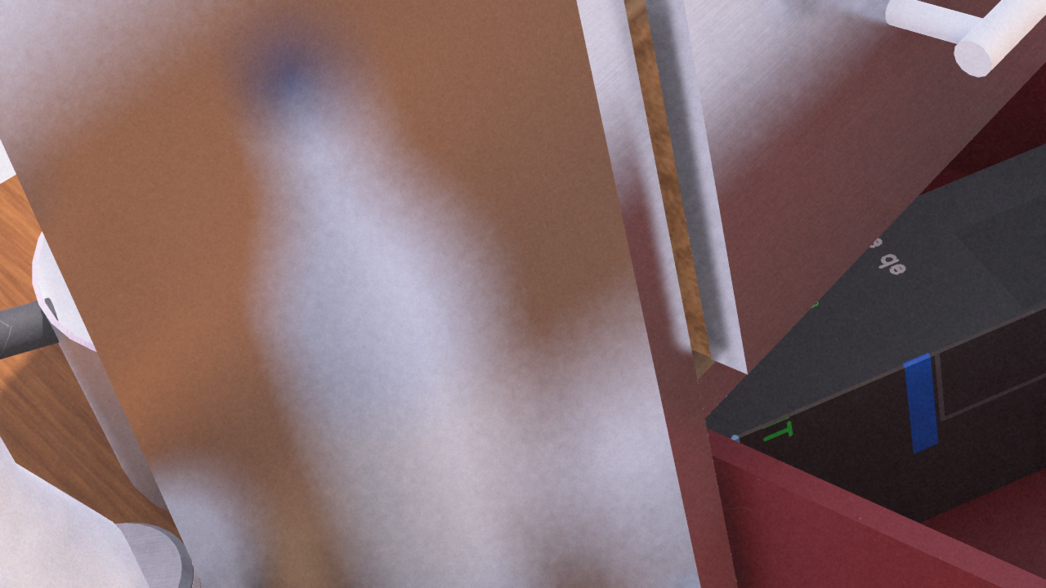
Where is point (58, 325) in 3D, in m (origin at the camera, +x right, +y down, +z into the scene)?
(-0.216, 0.015, 0.954)

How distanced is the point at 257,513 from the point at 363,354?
0.17 metres

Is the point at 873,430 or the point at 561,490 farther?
the point at 873,430

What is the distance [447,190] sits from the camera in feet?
1.79

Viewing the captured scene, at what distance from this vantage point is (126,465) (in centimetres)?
101.5

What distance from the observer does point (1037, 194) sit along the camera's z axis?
0.69 metres

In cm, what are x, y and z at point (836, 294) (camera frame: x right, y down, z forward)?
(10.3, 0.0, 67.6)

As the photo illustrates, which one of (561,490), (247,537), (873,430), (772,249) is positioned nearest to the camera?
(772,249)

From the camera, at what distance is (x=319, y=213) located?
0.60 m

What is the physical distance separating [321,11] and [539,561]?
0.20 meters

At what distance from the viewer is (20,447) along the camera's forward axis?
107.1cm

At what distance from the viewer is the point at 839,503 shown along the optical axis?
22.26 inches

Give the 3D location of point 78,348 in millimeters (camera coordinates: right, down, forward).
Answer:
(-204, 25, 945)

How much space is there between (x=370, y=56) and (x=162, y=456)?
334 mm

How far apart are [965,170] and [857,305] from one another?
0.577ft

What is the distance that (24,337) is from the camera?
96.2cm

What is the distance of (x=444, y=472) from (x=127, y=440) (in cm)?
36.8

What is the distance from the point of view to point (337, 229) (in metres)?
0.60

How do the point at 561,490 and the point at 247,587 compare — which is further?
the point at 247,587

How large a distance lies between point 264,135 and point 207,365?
6.21 inches

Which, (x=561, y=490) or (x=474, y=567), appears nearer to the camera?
(x=561, y=490)

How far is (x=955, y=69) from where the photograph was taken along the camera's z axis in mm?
580

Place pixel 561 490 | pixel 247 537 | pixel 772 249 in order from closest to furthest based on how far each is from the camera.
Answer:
1. pixel 772 249
2. pixel 561 490
3. pixel 247 537
